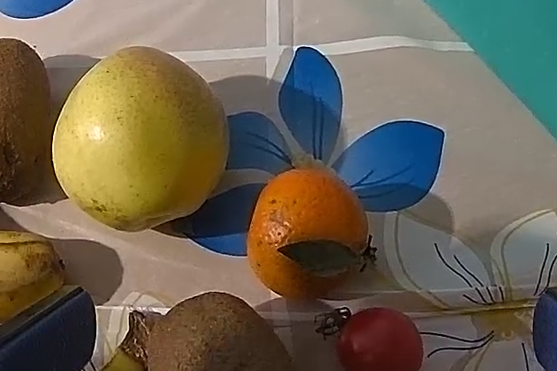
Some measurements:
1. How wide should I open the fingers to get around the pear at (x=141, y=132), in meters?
0.057m.
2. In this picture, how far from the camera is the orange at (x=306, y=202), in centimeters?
20.3cm.
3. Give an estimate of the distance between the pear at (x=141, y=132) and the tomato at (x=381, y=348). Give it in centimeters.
10.0cm.
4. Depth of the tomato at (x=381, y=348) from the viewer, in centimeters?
19.9cm.
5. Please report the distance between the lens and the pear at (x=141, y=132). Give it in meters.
0.205m.
